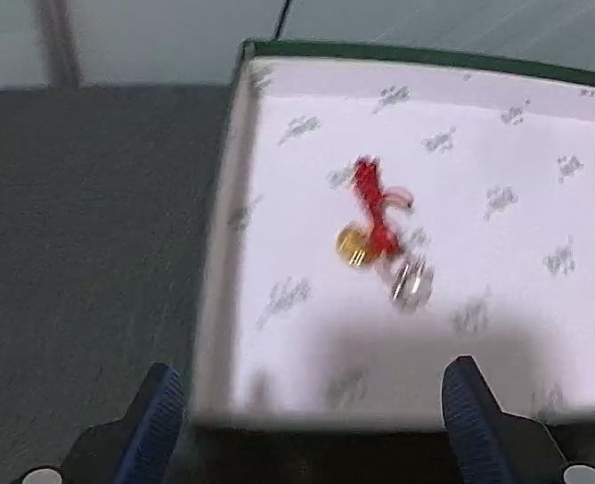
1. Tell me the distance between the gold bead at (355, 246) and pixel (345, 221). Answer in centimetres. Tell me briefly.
About 1.9 cm apart.
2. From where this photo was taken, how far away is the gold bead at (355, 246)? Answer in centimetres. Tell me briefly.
Around 22.8 cm.
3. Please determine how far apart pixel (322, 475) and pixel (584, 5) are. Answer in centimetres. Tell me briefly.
33.1 cm
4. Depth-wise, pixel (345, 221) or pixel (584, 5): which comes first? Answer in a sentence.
Pixel (345, 221) is nearer the lens.
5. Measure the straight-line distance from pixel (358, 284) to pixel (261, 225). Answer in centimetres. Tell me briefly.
Roughly 5.1 cm.
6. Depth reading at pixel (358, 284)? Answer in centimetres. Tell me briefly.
Looks like 22.0 cm.
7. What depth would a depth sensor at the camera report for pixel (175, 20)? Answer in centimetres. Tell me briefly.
About 33.6 cm.
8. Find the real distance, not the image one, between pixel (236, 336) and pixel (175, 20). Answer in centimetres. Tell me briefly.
approx 23.2 cm
